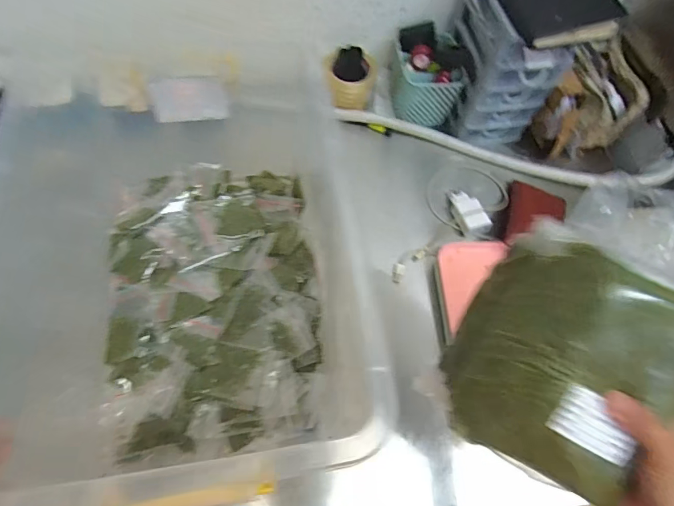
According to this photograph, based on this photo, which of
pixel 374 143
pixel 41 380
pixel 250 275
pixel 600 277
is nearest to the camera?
pixel 600 277

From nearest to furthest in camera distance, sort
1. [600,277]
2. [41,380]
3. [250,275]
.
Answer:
[600,277], [250,275], [41,380]

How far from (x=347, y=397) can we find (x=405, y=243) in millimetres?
372

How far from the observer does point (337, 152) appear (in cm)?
95.8

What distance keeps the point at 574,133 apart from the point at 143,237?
0.764 m

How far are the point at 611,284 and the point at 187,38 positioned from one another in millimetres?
853

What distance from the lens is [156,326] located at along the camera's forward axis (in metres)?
0.589

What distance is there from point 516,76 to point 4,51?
2.879 ft

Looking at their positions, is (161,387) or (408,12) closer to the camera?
(161,387)

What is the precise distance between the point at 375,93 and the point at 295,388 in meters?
0.578

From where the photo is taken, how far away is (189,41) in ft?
2.826

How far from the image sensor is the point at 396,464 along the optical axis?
92.5 cm

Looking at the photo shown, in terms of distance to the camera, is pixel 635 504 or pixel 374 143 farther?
pixel 374 143

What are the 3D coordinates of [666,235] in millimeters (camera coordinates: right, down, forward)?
(509, -27, 678)

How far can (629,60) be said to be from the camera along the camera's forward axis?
2.614 feet

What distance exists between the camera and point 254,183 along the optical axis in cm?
72.2

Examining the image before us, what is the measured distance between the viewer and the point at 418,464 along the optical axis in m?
0.900

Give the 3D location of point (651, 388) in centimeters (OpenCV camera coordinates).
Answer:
(23.3, 10.0, 32.5)

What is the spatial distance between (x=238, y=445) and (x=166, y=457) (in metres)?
0.095

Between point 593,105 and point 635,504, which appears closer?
point 635,504

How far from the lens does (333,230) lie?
3.346 feet

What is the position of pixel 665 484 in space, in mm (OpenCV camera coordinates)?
(237, 167, 317)

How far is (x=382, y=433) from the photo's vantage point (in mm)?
951
